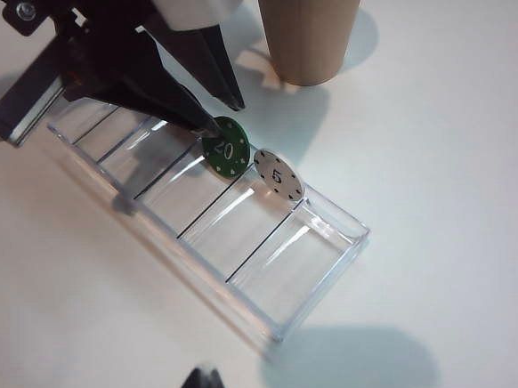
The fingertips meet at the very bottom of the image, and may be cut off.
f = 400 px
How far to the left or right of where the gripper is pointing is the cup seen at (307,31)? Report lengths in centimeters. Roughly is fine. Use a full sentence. Compared with the fingertips, the cup seen at (307,31) sits off to the side by 4 centimeters right.
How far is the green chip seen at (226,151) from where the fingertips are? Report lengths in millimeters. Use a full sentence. The distance separating the green chip seen at (226,151) from the fingertips is 178 millimeters.
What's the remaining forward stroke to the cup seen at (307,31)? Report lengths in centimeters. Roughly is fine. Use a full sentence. Looking down the gripper's axis, the fingertips are behind the cup seen at (307,31) by 20 centimeters.
